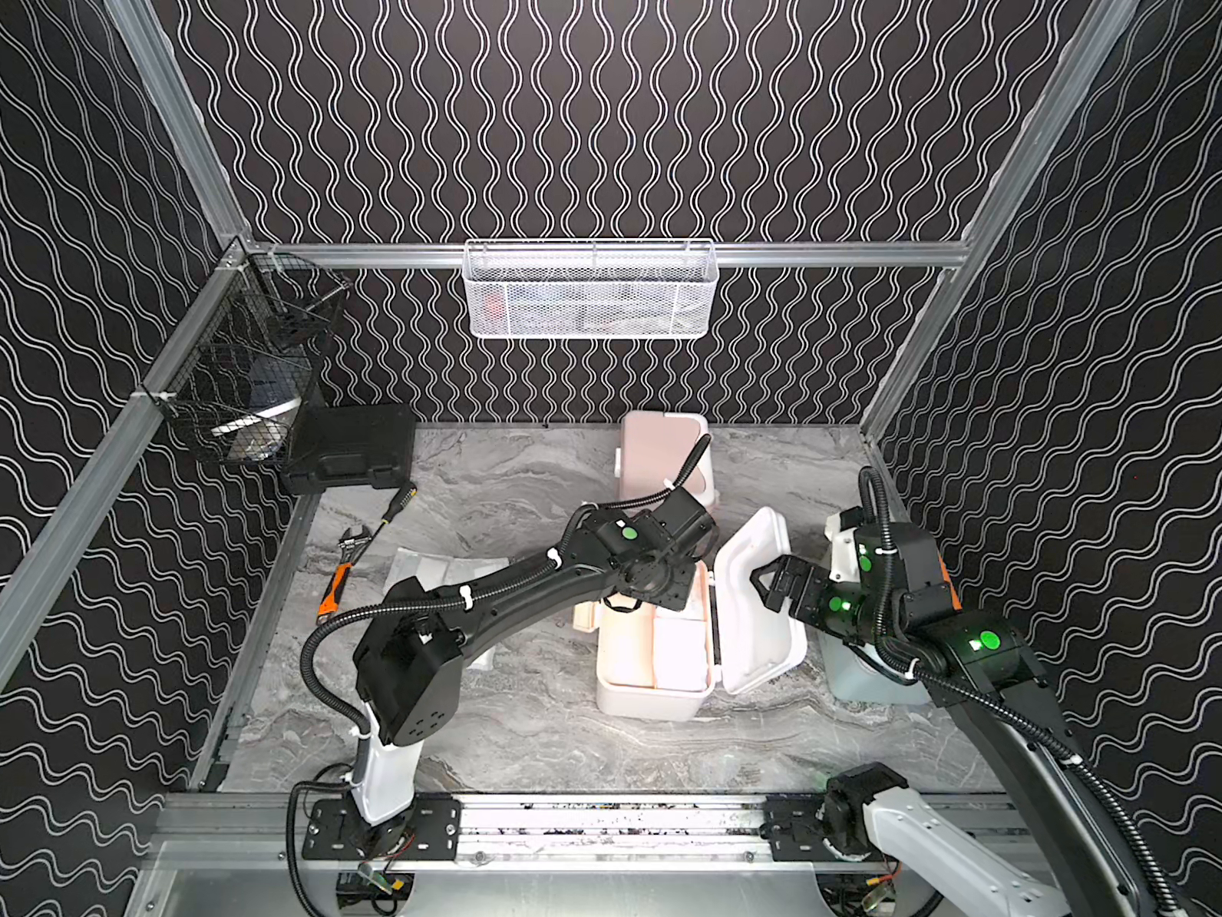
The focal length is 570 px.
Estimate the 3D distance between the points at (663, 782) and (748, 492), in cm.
55.2
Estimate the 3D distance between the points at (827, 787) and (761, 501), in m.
0.529
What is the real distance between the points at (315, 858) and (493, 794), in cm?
23.6
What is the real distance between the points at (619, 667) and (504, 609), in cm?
30.3
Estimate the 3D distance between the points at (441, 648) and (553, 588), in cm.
11.8
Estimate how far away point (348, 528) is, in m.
1.064
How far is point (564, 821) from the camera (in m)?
0.785
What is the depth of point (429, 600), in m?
0.490
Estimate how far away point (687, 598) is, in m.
0.729
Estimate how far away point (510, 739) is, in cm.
83.8
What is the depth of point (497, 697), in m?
0.876
